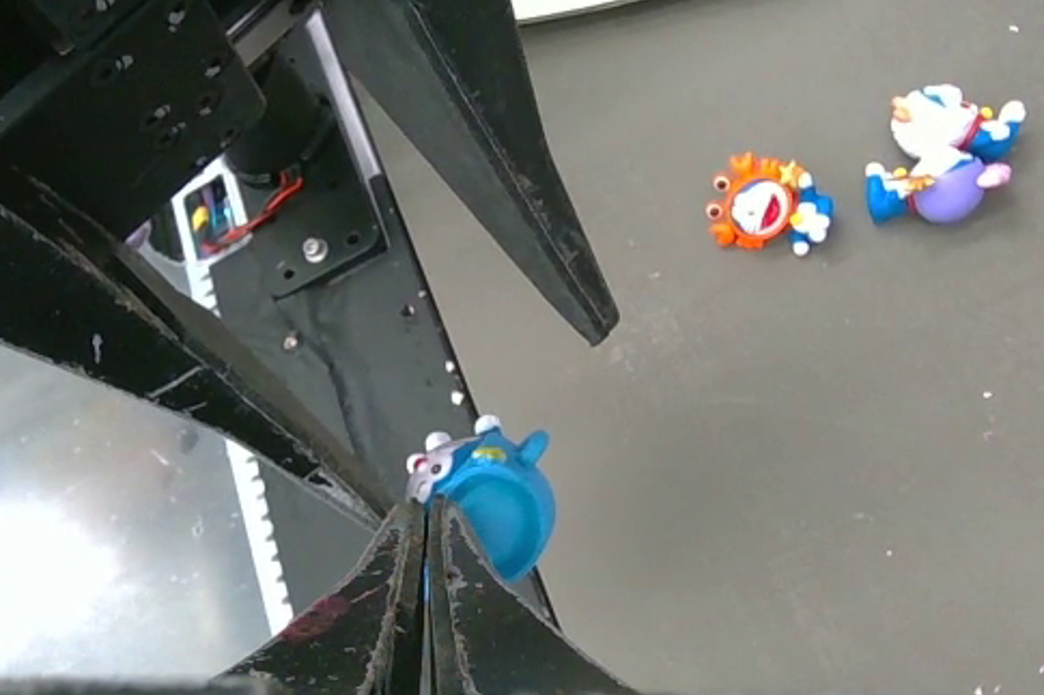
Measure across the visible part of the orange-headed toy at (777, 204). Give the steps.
Physical size ≈ 4.5 cm
Edges: (721, 198), (832, 211)
Size in the image = √((832 − 721)² + (211 − 198)²) = 112 px
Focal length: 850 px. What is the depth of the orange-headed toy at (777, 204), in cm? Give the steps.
Depth = focal length × physical size / size in the image = 850 × 4.5 / 112 = 34.2 cm
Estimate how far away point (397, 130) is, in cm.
47.3
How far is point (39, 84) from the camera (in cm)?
12.0
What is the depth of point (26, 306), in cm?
10.8
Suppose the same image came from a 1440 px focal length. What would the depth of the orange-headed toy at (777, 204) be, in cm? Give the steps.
Depth = focal length × physical size / size in the image = 1440 × 4.5 / 112 = 57.9 cm
